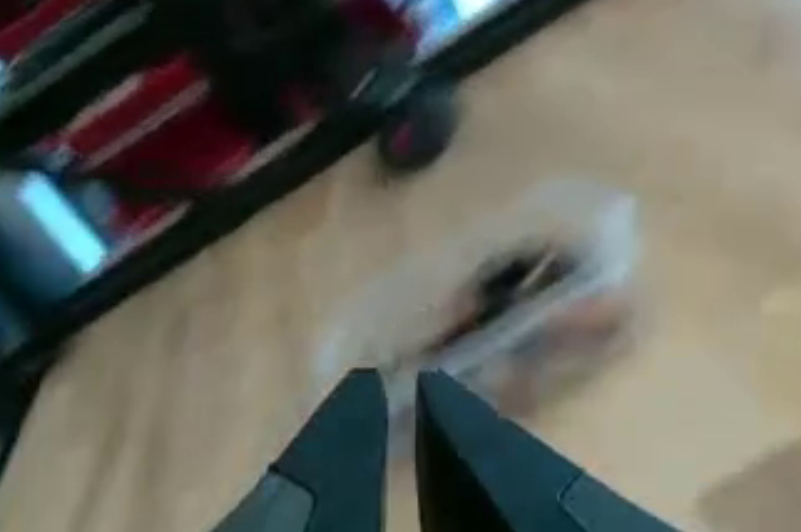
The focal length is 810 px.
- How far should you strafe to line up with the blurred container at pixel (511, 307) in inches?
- My estimate is 2.9 inches right.
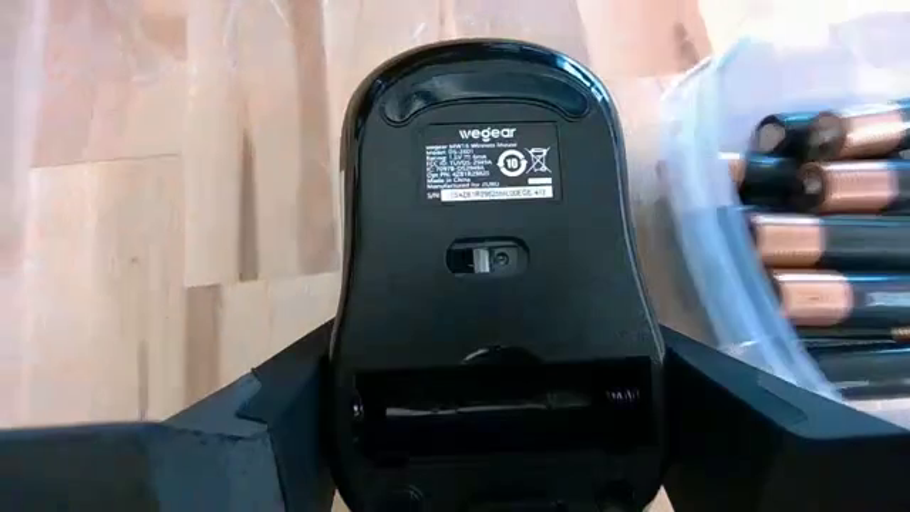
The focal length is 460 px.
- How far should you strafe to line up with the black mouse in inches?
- My estimate is 0.1 inches left.
